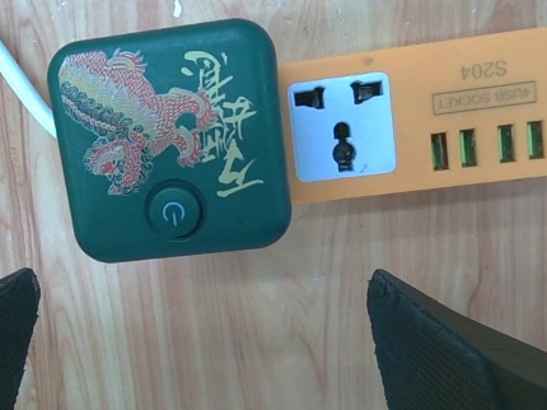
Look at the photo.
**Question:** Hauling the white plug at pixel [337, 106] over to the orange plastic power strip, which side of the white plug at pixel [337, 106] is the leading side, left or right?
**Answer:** Right.

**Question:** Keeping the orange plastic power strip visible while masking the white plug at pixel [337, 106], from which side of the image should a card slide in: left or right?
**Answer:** Left.

